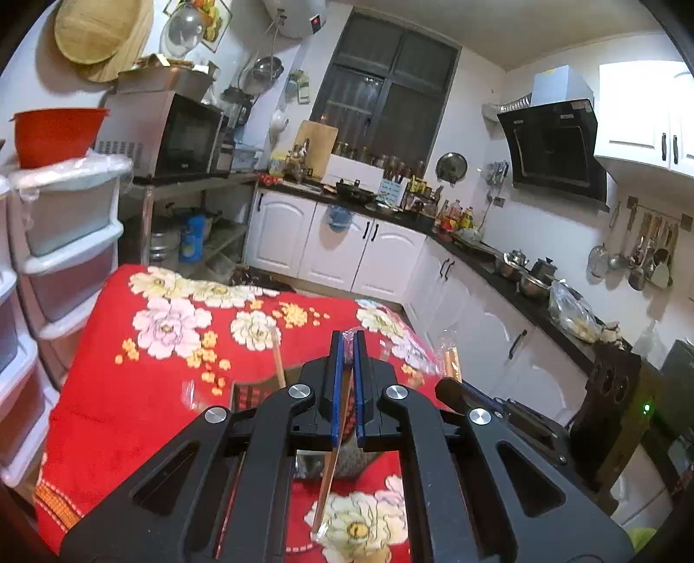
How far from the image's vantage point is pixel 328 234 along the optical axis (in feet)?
6.040

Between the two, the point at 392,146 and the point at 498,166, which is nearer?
the point at 498,166

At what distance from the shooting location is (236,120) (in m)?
1.045

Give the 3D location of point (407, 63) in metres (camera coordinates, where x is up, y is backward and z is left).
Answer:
(2.071, -1.929, -0.591)

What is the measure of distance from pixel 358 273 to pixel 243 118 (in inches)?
51.86

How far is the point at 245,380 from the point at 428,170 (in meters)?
2.345

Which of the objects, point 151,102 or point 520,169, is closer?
point 151,102

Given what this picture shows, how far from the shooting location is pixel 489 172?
6.718 ft

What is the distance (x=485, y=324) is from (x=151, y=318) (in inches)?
47.11

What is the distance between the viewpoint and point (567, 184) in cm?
109.3

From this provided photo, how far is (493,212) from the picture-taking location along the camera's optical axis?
194.8cm

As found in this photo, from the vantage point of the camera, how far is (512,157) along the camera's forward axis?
1.546 metres

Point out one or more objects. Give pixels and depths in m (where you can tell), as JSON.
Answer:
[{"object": "red floral cloth", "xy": [143, 403], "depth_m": 0.275}, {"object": "red basin", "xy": [57, 134]}]

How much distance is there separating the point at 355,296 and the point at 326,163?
45.24 inches

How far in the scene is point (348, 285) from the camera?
201.9 cm

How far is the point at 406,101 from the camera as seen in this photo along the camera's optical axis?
6.828 ft

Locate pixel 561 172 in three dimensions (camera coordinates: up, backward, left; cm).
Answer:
(62.2, -111.4, -127.7)
